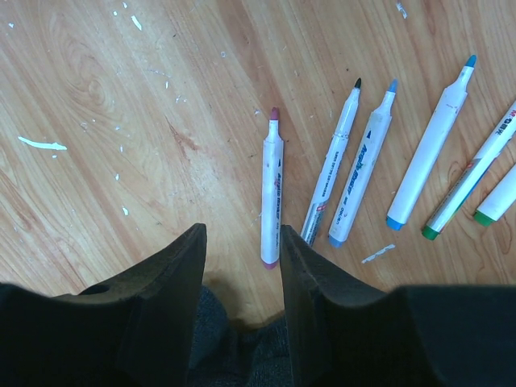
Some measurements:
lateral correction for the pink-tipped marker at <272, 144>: right
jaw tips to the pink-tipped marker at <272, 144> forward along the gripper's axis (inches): 2.6
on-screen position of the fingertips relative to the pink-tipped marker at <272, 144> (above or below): below
